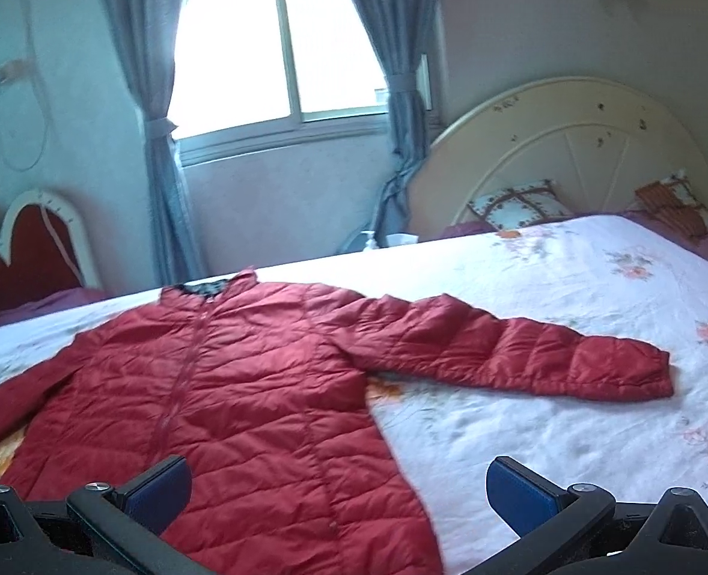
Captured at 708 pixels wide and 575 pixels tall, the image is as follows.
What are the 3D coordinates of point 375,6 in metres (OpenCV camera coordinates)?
(0.080, -1.011, 1.389)

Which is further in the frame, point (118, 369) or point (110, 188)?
point (110, 188)

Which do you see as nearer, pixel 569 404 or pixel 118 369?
pixel 569 404

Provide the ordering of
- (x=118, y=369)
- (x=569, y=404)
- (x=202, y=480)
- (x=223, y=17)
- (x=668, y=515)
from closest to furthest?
(x=668, y=515)
(x=202, y=480)
(x=569, y=404)
(x=118, y=369)
(x=223, y=17)

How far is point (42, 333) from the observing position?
781 mm

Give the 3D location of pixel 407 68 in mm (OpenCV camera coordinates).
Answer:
(192, -790, 1476)

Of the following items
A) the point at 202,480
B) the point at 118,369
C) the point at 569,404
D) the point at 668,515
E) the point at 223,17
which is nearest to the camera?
the point at 668,515

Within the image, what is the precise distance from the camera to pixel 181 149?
5.216 ft

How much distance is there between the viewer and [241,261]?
5.776 ft

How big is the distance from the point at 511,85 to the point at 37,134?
6.163ft

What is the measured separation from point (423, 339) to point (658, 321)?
395 mm

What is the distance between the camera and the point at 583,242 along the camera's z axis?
2.946ft

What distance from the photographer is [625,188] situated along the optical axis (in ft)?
5.943

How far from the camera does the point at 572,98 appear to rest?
63.95 inches

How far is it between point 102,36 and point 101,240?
0.833m

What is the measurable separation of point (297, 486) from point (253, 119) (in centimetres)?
155.2

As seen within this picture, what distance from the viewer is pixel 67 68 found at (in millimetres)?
1345

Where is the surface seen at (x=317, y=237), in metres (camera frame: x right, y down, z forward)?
(-0.144, -0.198, 1.773)

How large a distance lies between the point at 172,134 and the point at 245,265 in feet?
1.987

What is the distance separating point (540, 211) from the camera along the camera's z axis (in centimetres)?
163.0

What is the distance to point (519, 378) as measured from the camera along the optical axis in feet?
1.628

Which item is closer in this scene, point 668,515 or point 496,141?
point 668,515

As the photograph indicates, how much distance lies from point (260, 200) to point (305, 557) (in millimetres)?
1528
